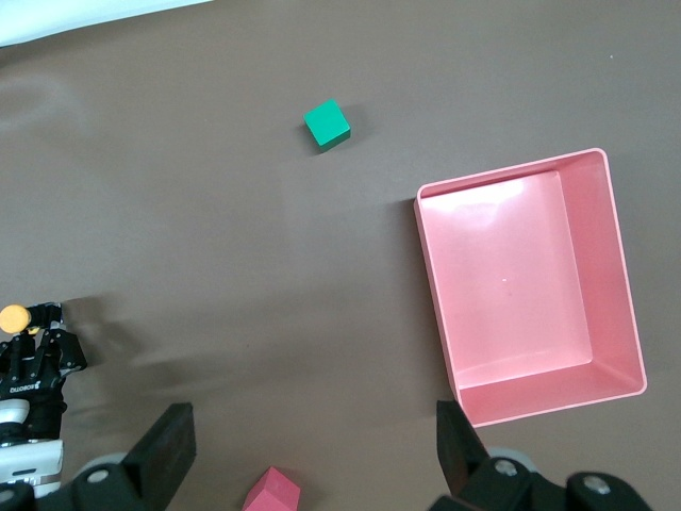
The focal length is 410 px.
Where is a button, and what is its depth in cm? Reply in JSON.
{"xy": [14, 317], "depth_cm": 52.9}
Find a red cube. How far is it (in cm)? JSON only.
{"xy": [271, 492], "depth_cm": 59.2}
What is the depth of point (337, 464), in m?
0.644
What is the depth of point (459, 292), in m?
0.622
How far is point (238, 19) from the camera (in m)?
0.603
